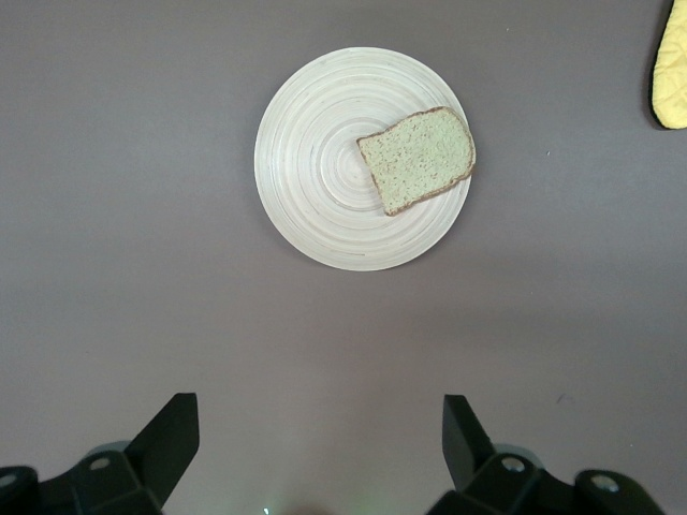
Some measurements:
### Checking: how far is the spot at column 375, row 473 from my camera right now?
0.678 m.

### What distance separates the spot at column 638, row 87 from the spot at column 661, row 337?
0.369 m.

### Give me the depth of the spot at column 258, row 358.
0.660 m.

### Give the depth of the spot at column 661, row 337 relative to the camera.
0.625 m.

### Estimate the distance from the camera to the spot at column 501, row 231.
0.616 m.

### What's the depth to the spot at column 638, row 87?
0.577 m.

